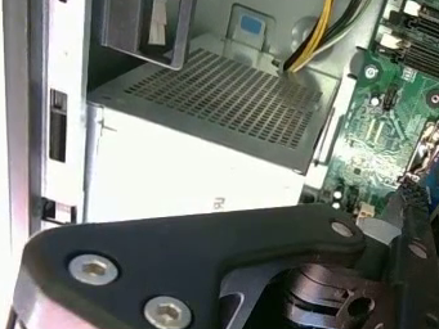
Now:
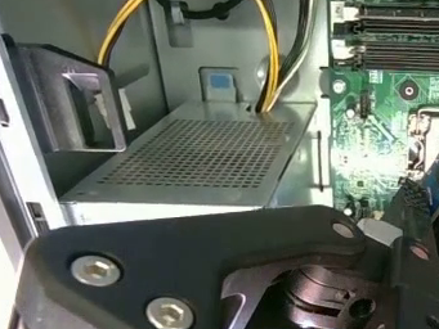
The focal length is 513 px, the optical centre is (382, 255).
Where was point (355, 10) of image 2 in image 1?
[418, 6]
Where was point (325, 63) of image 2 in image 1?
[363, 44]
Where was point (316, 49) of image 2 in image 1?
[360, 28]
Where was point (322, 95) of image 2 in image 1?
[349, 74]
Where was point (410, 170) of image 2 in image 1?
[410, 172]
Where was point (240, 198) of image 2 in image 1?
[278, 156]
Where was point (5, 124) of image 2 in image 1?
out of view
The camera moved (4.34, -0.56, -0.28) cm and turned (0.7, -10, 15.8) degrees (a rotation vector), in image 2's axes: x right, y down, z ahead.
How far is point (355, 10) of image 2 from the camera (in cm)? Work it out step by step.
Same point in image 1: (418, 6)
Lens distortion: small
Corrected for the turn = (418, 6) rotated by (-0.7, 10, -15.8) degrees = (438, -3)
Disparity in x = 438 − 355 = 83 px
Pixels from centre = 438 − 382 = 56 px
Depth = (focal length × move right − pixels from centre × move ahead) / disparity = (513 × 4.34 − 56 × (-0.28)) / 83 = (2226.42 − (-15.68)) / 83 = 2242.1 / 83 = 27.0 cm
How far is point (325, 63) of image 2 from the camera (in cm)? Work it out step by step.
Same point in image 1: (363, 44)
Lens distortion: small
Corrected for the turn = (363, 44) rotated by (-0.7, 10, -15.8) degrees = (396, 52)
Disparity in x = 396 − 325 = 71 px
Pixels from centre = 396 − 382 = 14 px
Depth = (focal length × move right − pixels from centre × move ahead) / disparity = (513 × 4.34 − 14 × (-0.28)) / 71 = (2226.42 − (-3.92)) / 71 = 2230.34 / 71 = 31.4 cm
